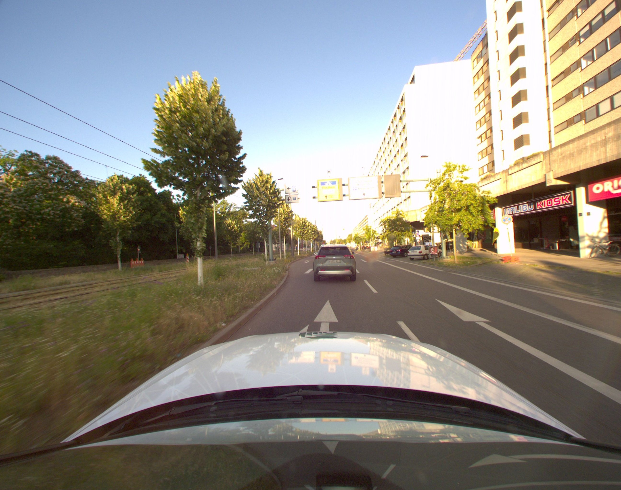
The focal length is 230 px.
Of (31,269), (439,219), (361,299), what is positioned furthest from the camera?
(31,269)

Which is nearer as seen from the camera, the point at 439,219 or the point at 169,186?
the point at 169,186

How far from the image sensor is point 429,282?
951cm

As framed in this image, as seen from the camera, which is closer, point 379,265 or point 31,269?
point 379,265

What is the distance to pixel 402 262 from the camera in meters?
21.4

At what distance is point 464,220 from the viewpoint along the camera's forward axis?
1456 centimetres

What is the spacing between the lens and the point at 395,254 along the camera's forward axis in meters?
28.3

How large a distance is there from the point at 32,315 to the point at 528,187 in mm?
26854

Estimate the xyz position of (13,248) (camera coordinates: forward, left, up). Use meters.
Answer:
(22.02, 28.58, -0.50)

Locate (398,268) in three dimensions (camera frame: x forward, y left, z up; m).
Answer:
(16.09, -5.76, -1.67)

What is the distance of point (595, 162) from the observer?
456 inches

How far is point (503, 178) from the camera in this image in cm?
1800

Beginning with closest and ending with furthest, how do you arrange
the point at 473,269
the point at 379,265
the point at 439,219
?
the point at 473,269, the point at 439,219, the point at 379,265

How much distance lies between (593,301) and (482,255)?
17.1 meters

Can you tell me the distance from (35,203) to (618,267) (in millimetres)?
41708

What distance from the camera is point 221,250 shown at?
192ft

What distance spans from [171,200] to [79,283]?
3032 cm

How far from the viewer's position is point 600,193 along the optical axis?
12.8m

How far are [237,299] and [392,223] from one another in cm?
3006

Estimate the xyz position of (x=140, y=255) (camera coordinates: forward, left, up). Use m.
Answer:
(34.51, 25.87, -1.80)

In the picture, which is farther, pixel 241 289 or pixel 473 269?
pixel 473 269

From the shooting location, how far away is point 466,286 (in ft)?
27.6

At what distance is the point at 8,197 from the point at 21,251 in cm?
527
